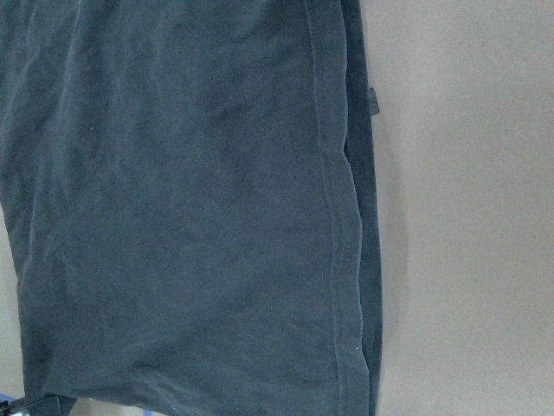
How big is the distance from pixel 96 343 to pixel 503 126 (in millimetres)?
361

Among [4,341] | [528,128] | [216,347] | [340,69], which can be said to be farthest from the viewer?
[4,341]

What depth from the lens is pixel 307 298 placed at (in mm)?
278

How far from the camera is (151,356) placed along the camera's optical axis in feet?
1.11

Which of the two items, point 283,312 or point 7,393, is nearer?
point 283,312

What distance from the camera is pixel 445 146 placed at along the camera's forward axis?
0.24 metres

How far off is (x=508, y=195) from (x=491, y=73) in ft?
0.23

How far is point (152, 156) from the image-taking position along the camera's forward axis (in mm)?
309

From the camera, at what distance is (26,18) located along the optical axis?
33.8cm

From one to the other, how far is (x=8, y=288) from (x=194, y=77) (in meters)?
0.31

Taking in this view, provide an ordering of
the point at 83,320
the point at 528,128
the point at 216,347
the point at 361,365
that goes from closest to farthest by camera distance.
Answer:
the point at 528,128
the point at 361,365
the point at 216,347
the point at 83,320

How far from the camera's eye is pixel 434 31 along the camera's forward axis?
229mm

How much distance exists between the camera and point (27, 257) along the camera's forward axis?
38.6cm

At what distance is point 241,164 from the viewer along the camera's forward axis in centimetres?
27.9

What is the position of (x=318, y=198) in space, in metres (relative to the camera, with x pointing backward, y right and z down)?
(-0.261, 0.027, -0.005)

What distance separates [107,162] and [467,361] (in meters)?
0.30

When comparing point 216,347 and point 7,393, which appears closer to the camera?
point 216,347

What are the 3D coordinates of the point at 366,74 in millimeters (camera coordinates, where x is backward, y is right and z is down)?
(-244, 54, -81)

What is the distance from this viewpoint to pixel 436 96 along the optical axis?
23.4cm

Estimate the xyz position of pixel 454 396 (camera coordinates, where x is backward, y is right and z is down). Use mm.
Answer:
(-258, 114, 123)

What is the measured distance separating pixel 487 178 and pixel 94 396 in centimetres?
37.6

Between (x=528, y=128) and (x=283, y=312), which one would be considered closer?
(x=528, y=128)

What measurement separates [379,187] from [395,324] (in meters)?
0.09
